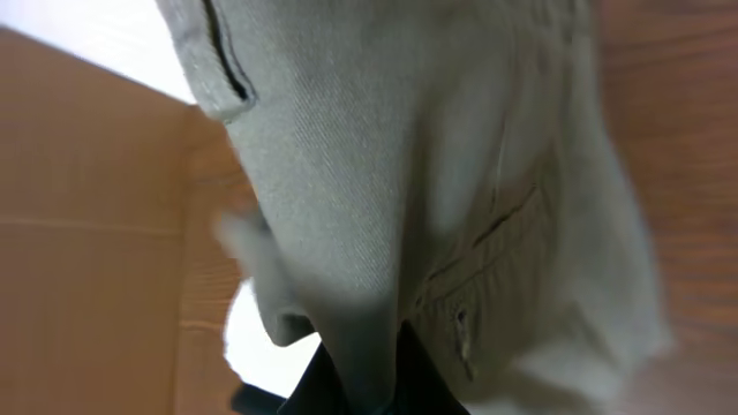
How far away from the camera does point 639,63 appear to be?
292 millimetres

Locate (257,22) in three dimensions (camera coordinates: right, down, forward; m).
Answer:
(-0.022, -0.036, 0.072)

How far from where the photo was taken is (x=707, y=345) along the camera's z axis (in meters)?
0.24

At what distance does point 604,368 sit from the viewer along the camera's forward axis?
0.27 metres

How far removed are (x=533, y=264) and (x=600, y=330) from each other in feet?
0.21

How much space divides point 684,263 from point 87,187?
2.104ft

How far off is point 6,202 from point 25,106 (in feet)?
0.40

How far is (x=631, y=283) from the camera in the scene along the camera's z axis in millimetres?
271

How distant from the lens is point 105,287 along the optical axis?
19.20 inches

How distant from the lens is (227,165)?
53.1 centimetres

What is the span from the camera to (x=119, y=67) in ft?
1.73

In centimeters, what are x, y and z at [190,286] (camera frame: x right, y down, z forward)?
(-25.6, 11.1, 52.9)

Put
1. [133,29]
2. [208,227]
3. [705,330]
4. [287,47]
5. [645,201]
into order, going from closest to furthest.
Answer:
1. [287,47]
2. [705,330]
3. [645,201]
4. [133,29]
5. [208,227]

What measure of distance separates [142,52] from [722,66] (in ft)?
2.00

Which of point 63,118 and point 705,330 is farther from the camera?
point 63,118

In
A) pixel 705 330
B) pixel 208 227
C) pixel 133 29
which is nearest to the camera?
pixel 705 330

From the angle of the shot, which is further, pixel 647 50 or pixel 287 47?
pixel 647 50

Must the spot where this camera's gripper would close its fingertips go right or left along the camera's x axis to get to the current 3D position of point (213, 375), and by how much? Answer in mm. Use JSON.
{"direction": "left", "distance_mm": 200}

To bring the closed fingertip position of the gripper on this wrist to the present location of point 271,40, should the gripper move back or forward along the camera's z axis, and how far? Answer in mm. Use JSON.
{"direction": "back", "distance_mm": 23}

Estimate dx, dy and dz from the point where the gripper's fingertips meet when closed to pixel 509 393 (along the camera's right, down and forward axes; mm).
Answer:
(104, 106, 184)

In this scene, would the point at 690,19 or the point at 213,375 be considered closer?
the point at 690,19

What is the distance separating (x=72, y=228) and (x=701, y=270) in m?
0.65

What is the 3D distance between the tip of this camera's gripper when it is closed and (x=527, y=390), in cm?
24.2

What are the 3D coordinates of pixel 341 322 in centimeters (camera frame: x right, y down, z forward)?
(-0.6, 2.4, 8.0)

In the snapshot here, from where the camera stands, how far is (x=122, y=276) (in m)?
0.51

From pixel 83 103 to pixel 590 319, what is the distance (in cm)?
64.2

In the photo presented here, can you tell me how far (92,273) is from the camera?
48.1cm
